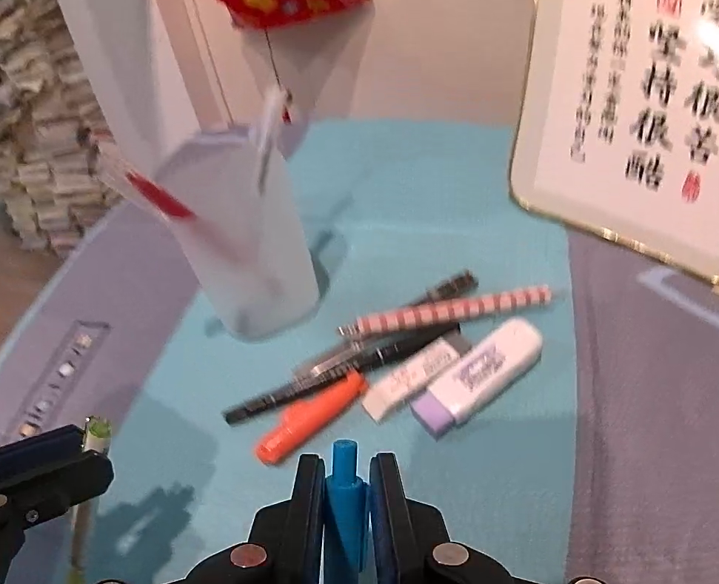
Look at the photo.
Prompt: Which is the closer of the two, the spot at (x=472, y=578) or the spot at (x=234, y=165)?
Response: The spot at (x=472, y=578).

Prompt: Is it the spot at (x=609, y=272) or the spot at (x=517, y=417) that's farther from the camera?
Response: The spot at (x=609, y=272).

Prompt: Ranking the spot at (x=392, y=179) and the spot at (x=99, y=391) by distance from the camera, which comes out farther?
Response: The spot at (x=392, y=179).

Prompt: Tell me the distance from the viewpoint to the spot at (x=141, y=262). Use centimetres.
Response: 35.4cm.

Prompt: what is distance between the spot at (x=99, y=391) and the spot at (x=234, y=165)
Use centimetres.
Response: 17.3cm.

